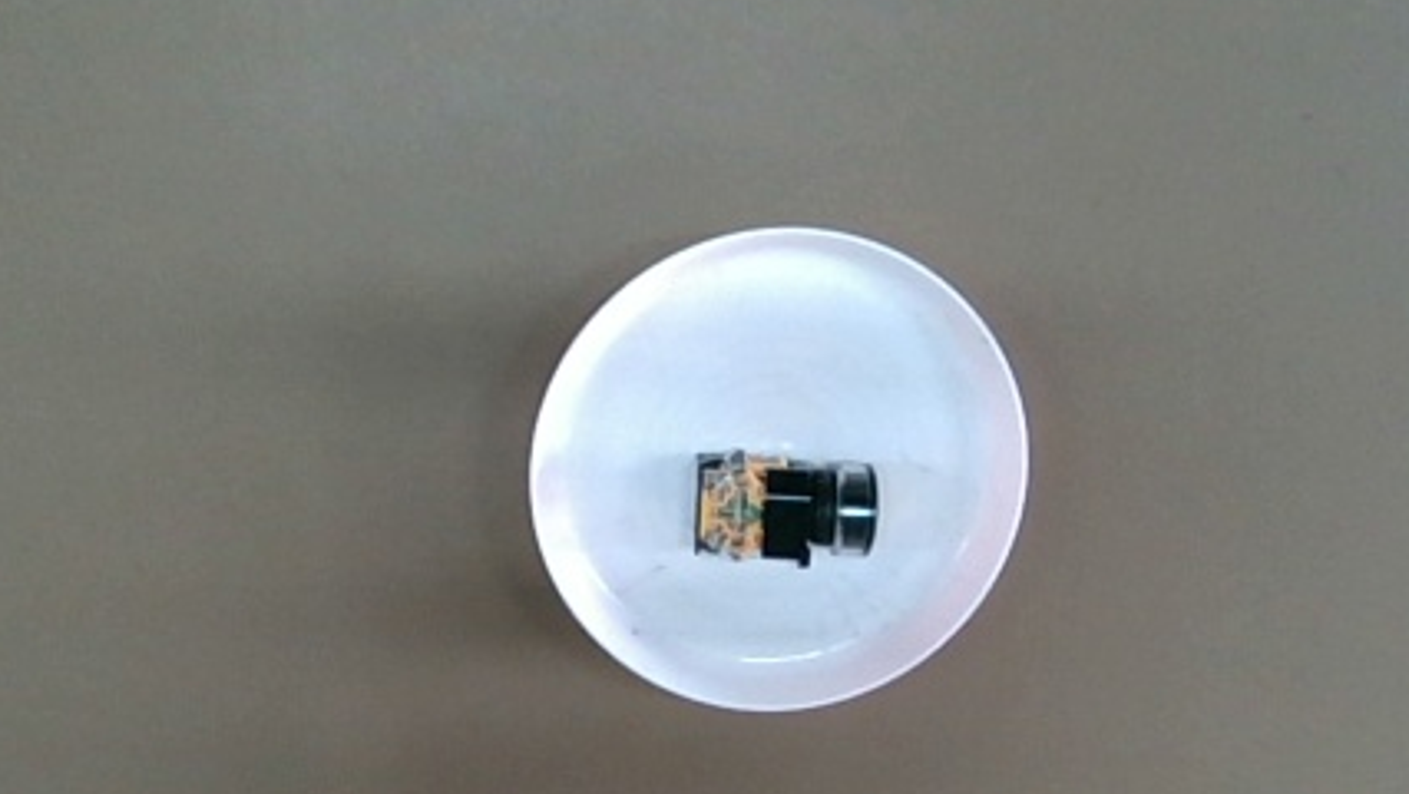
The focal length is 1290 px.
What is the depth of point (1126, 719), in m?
0.521
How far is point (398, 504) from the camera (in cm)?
48.7
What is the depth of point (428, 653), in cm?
50.6
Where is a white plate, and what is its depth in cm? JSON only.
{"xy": [782, 342], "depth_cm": 46.4}
